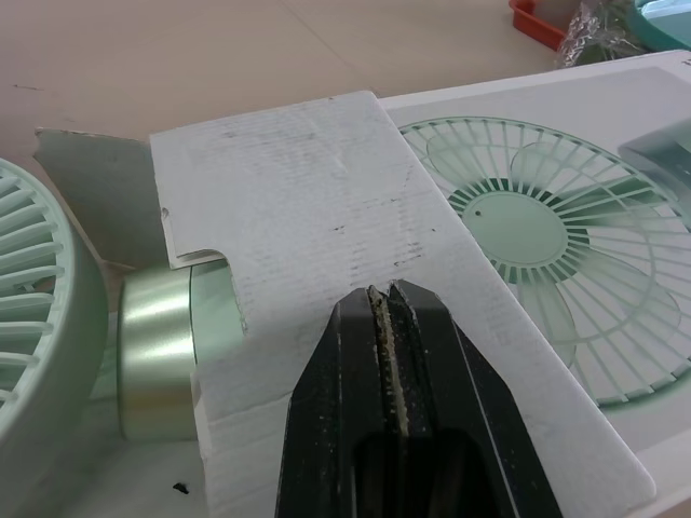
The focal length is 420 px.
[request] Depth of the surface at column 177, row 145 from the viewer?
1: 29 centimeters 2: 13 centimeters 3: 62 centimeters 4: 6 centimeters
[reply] 2
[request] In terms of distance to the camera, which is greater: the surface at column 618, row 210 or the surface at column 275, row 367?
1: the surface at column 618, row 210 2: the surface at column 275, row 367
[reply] 1
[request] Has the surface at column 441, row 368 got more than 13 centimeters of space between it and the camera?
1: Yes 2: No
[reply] 2
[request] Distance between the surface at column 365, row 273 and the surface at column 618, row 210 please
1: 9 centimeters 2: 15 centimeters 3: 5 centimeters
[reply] 1
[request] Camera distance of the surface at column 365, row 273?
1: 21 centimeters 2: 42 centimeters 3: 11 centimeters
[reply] 3
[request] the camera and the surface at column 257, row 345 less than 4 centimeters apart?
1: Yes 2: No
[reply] 2
